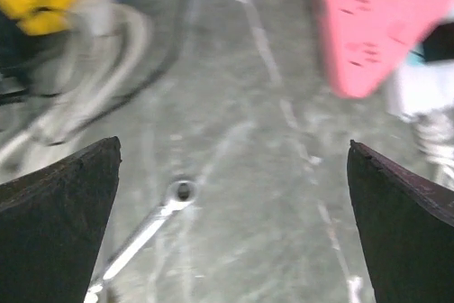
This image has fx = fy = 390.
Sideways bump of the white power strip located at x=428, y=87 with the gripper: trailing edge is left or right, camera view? left
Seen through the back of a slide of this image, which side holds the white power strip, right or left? left
